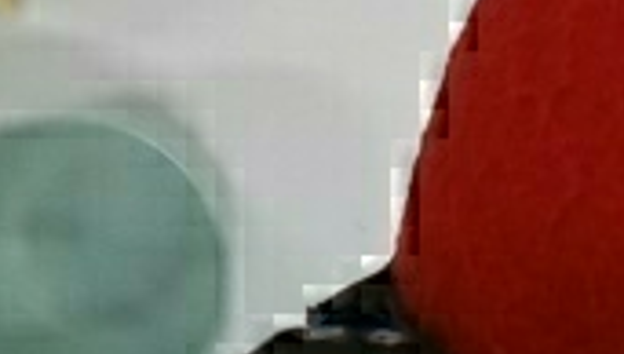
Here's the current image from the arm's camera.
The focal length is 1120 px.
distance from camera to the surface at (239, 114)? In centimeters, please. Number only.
48.4
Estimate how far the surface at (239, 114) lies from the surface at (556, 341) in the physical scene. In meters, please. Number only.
0.378
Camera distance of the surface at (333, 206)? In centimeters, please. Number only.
47.7
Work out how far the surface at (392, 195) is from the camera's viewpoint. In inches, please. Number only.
18.6
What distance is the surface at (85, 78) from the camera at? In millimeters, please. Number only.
491
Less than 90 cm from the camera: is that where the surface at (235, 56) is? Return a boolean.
True
